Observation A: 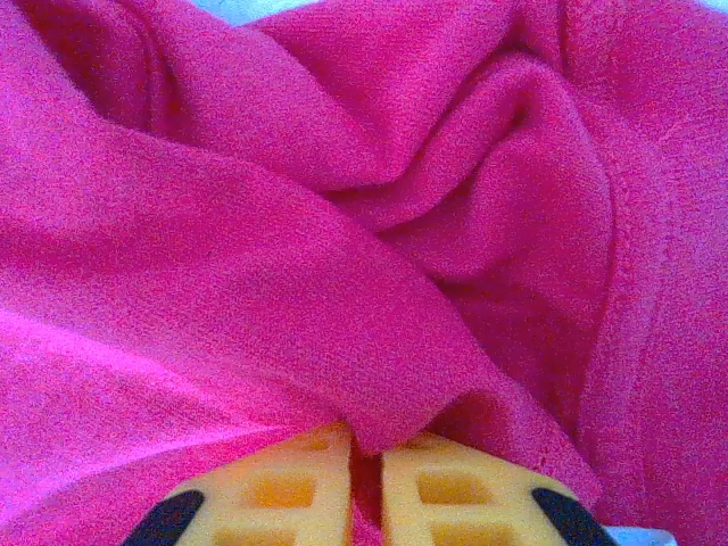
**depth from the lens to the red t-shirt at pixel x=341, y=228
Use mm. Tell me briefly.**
It's 75 mm away.

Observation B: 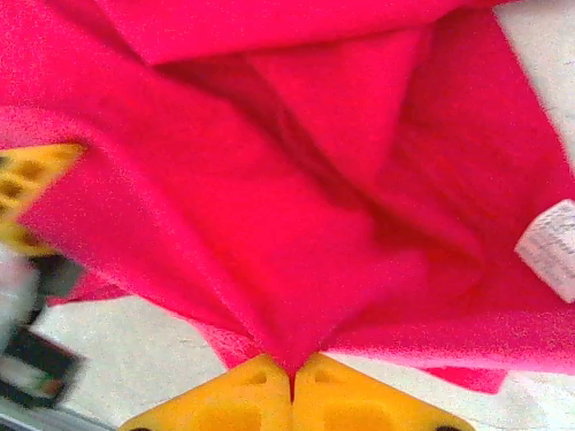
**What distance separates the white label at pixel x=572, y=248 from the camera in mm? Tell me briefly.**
Maybe 172 mm.

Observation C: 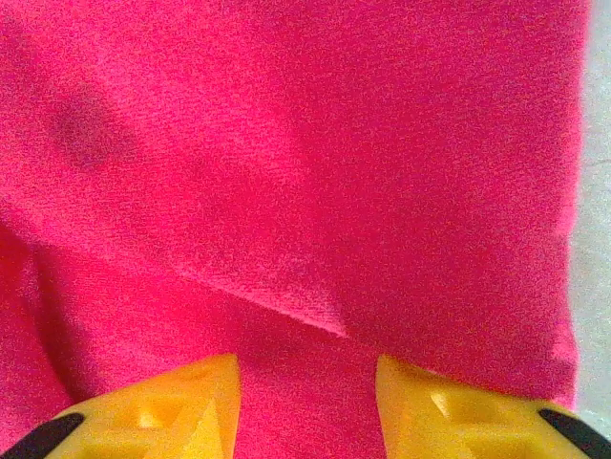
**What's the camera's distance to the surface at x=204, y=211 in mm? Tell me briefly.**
About 85 mm.

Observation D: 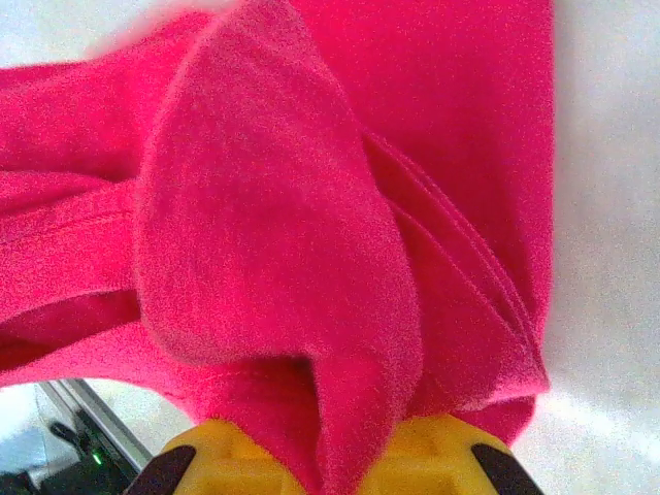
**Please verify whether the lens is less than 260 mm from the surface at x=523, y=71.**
Yep.

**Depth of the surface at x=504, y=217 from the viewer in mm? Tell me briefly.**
It's 130 mm away.

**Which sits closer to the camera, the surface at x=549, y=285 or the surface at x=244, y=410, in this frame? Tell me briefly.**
The surface at x=244, y=410.

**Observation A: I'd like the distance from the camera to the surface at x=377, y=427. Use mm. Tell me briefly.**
Approximately 76 mm.

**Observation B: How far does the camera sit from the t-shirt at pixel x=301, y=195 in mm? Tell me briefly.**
199 mm from the camera.

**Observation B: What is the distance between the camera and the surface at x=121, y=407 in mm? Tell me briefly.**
Maybe 345 mm.

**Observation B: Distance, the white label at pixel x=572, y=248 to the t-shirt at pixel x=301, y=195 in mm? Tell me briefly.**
approx 108 mm

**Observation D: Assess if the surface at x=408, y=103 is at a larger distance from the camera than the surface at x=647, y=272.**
Yep.

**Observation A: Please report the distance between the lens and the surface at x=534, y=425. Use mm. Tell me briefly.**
About 84 mm from the camera.

